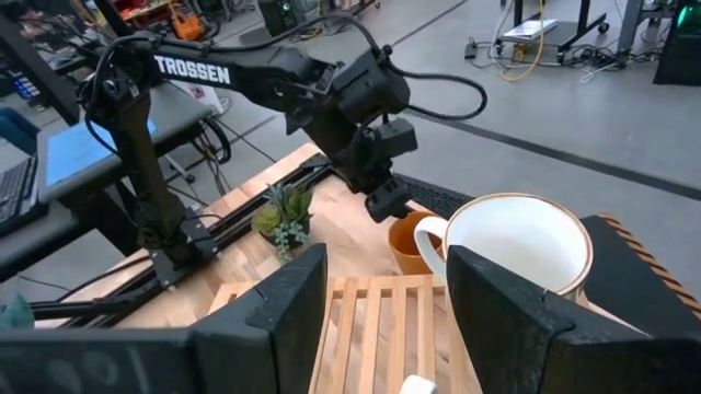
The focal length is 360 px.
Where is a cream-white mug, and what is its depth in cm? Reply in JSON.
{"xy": [515, 246], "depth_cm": 24.0}
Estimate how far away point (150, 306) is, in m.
0.686
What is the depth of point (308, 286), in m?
0.080
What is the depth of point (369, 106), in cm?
39.8
